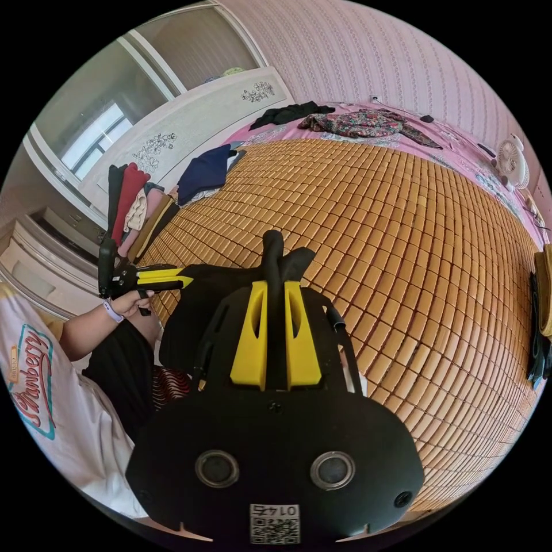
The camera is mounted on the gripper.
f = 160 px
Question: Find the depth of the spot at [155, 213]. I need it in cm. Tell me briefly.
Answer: 49.9 cm, roughly.

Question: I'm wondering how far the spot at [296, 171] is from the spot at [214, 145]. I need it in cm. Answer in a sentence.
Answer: I'd say 87.3 cm.

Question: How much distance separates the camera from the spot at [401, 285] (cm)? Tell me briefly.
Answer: Somewhere near 19.8 cm.

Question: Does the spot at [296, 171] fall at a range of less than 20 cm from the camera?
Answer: No.

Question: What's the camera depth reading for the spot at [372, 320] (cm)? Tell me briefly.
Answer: Close to 19.4 cm.

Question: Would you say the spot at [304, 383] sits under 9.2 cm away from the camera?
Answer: Yes.

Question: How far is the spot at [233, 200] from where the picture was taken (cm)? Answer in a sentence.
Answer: The camera is 43.0 cm from the spot at [233, 200].

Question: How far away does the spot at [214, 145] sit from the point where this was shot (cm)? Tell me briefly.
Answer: Depth: 81.1 cm.

